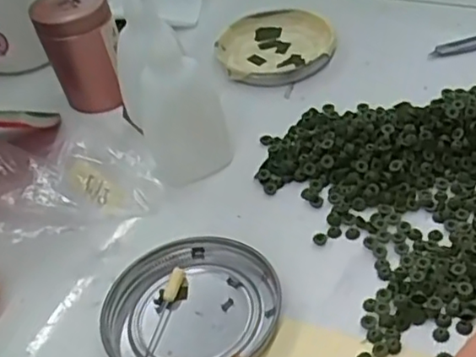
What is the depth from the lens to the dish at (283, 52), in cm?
43.3
